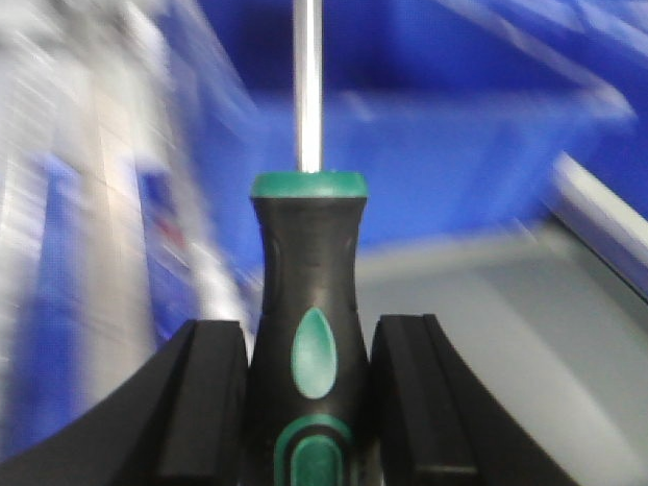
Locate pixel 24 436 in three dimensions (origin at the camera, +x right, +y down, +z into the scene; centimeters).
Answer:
(-18.3, 11.8, 31.8)

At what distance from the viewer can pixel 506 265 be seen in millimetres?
509

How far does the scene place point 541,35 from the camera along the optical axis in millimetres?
690

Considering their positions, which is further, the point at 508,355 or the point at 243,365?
the point at 508,355

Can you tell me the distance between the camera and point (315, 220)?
10.3 cm

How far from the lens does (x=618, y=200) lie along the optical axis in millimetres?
593

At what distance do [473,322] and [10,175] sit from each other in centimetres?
45.4

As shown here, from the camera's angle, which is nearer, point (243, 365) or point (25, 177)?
point (243, 365)

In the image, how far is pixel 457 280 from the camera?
482 mm

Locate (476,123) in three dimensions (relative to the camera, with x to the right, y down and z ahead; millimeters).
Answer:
(117, -91, 395)

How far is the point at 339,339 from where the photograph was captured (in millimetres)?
105

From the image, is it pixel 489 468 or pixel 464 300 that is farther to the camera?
pixel 464 300

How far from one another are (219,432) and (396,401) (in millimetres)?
30

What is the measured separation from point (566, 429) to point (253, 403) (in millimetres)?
352

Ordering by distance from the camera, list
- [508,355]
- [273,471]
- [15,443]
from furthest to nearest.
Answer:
[508,355]
[15,443]
[273,471]

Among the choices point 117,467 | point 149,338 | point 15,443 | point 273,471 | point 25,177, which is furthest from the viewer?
point 25,177

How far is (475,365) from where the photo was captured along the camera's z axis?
409 mm

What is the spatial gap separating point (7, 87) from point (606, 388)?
70.9 cm

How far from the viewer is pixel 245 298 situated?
414mm

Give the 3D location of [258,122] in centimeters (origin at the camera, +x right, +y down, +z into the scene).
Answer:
(-4.1, -7.6, 32.1)

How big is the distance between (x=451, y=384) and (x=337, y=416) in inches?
0.96

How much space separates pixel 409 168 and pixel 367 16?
0.460 metres

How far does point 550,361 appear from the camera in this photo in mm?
426
